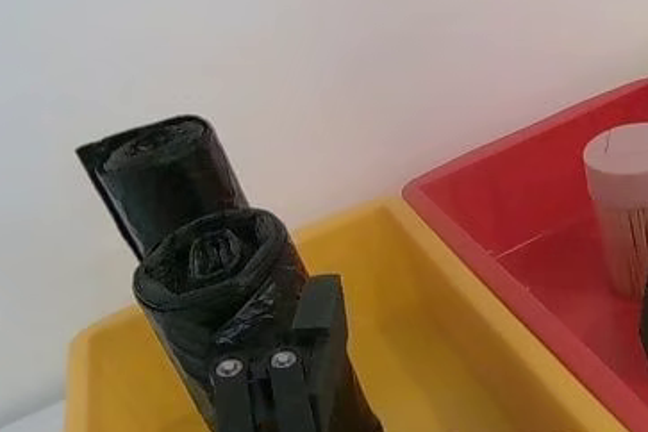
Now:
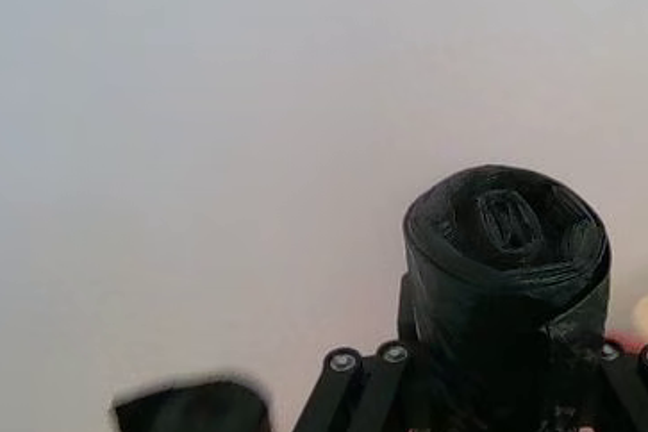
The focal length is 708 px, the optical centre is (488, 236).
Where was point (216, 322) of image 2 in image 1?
[234, 99]
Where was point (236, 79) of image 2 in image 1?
out of view
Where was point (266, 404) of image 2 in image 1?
[209, 132]
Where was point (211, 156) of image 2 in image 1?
out of view
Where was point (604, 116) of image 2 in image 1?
out of view
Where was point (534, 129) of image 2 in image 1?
out of view
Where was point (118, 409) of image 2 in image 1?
[80, 150]
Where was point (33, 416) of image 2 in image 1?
[83, 198]
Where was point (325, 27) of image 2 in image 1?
out of view
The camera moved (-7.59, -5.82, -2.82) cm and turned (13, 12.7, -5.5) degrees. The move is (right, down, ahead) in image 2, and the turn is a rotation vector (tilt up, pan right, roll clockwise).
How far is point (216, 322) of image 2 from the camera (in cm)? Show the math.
Same point in image 1: (234, 99)
Lens distortion: small
Without the rotation = (234, 99) rotated by (-13, -12.7, 5.5) degrees = (55, 222)
Shift in x = 55 - 216 = -161 px
Pixels from centre = 55 - 488 = -433 px
Depth = (focal length * move right - pixels from centre * move ahead) / shift = (708 * (-7.59) - (-433) * (-2.82)) / (-161) = (-5373.72 - 1221.06) / (-161) = -6594.78 / (-161) = 41.0 cm
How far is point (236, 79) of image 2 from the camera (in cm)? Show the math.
Same point in image 1: out of view, so can't triangulate
Depth: about 38.0 cm
